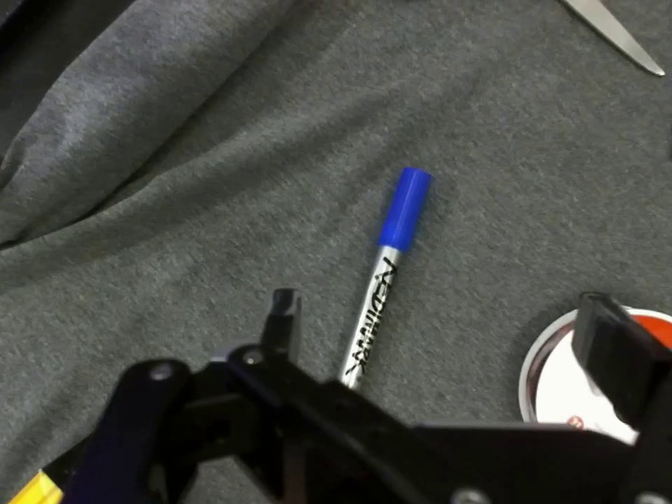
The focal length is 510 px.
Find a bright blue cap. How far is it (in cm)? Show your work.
Pixel: (398, 232)
Opposite edges: (392, 247), (419, 169)
Apparent span = √((419 - 392)² + (247 - 169)²) = 83 px
True span ≈ 4.4 cm
Depth = focal length × true span / apparent span = 510 × 4.4 / 83 = 27.0 cm
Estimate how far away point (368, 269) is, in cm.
28.9
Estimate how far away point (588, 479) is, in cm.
8.4
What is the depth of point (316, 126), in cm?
27.9
